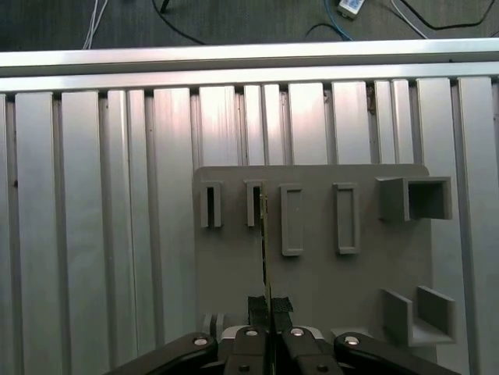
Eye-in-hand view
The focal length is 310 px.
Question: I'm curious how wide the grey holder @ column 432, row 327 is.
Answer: Around 2.1 inches

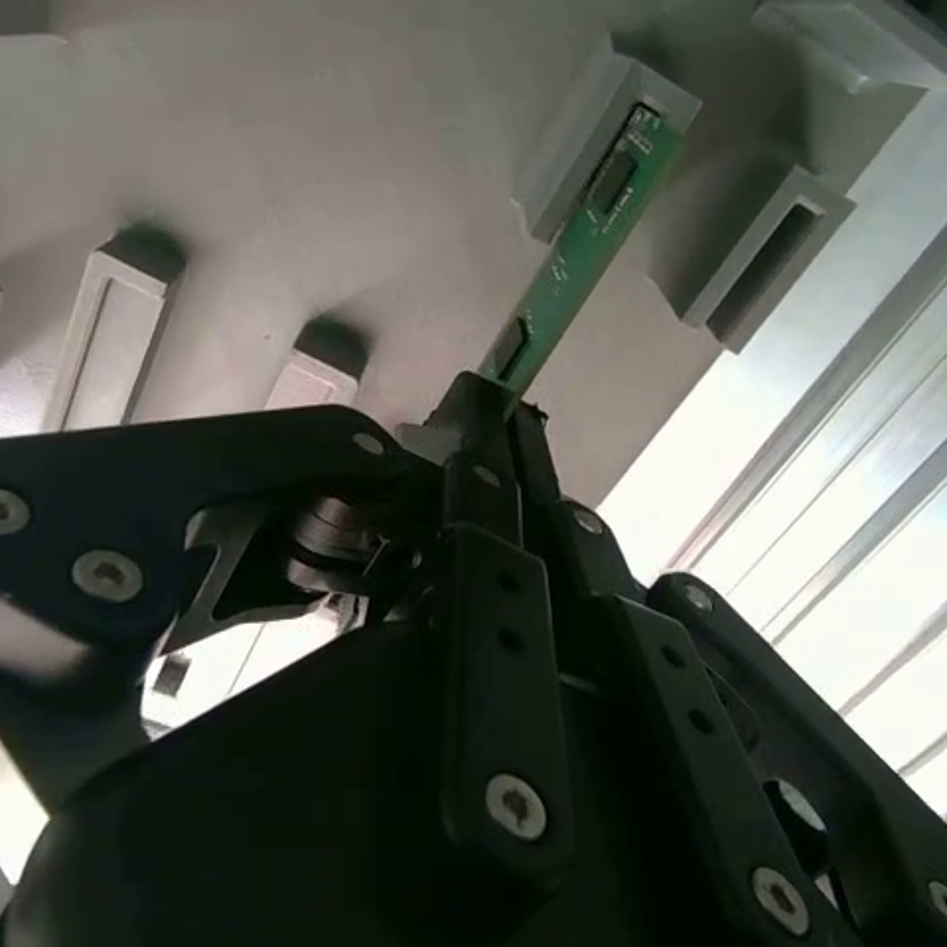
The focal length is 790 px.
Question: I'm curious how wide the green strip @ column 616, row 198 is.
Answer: Around 0.4 inches

